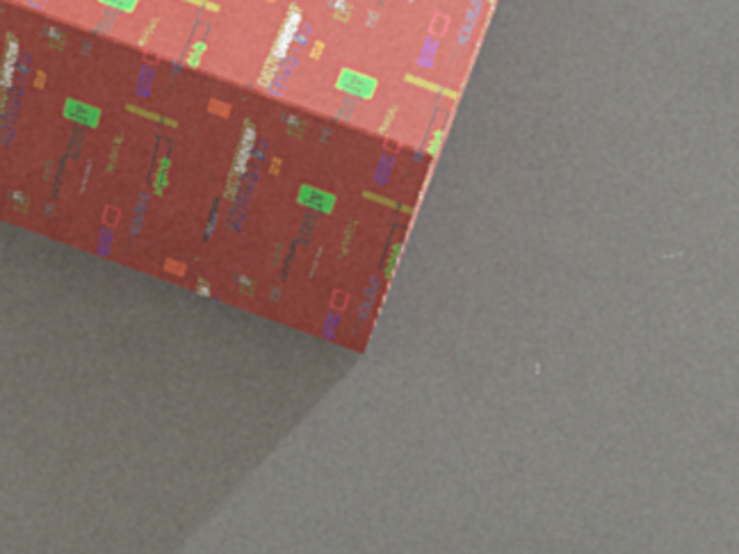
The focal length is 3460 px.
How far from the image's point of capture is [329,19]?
37.88 inches

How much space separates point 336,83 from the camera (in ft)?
3.108

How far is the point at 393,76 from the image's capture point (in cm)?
95.4

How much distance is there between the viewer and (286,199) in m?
0.966

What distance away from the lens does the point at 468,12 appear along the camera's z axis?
976 millimetres

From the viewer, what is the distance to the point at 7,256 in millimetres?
1000

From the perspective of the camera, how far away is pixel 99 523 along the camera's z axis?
94.7 cm

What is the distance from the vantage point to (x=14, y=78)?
3.155 ft
